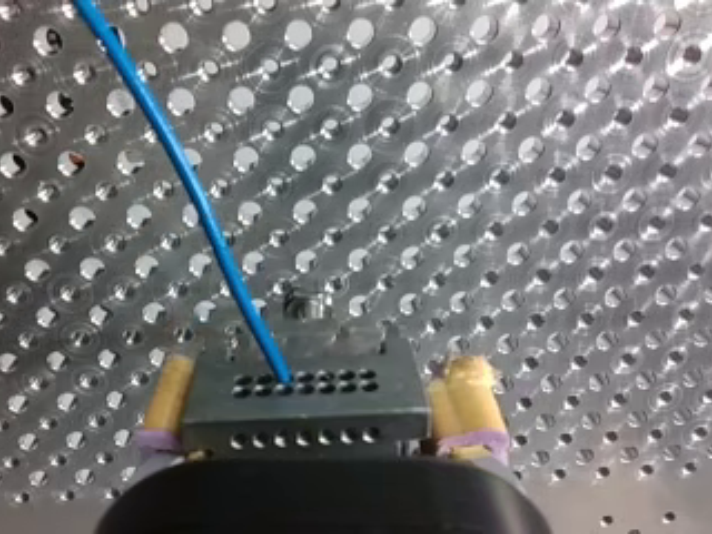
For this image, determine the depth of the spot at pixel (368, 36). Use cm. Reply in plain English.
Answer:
Roughly 20.9 cm.
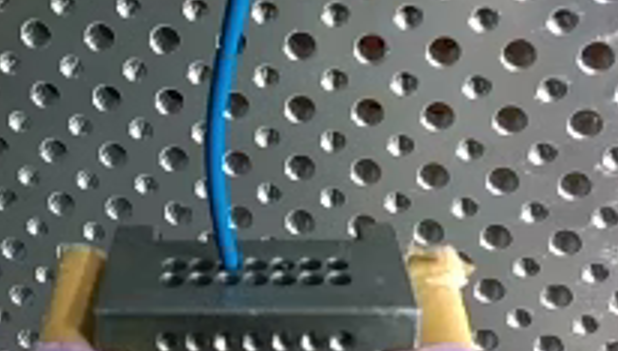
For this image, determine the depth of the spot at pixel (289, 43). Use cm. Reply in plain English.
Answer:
Roughly 25.5 cm.
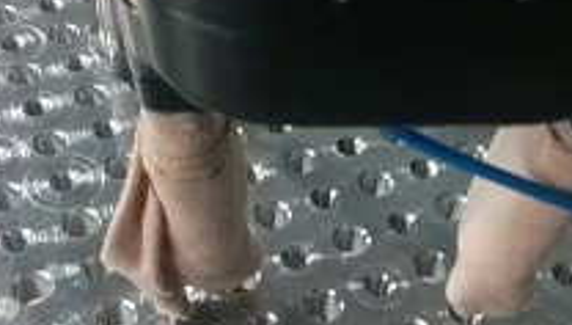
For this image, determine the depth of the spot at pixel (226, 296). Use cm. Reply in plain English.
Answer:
Roughly 18.4 cm.
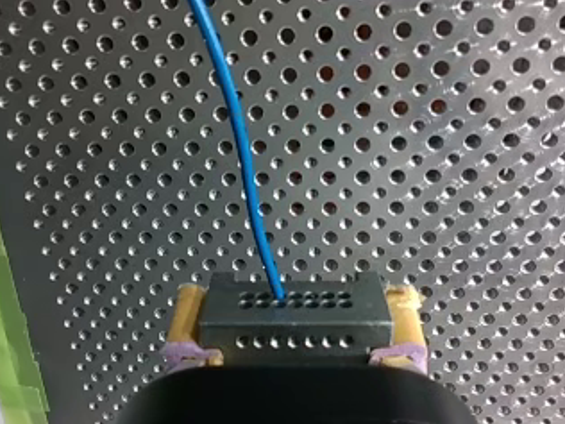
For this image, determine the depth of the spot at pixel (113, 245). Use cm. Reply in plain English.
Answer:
Roughly 35.2 cm.
